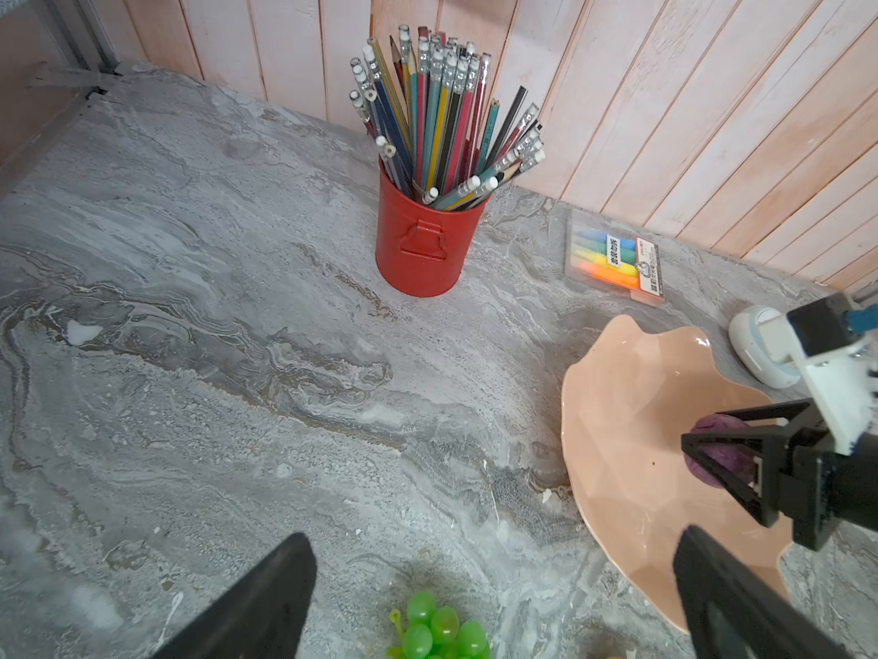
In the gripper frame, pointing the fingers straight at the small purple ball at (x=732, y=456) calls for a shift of 19.3 centimeters right and 12.3 centimeters down.
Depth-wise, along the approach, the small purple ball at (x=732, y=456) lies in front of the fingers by 16.0 centimeters.
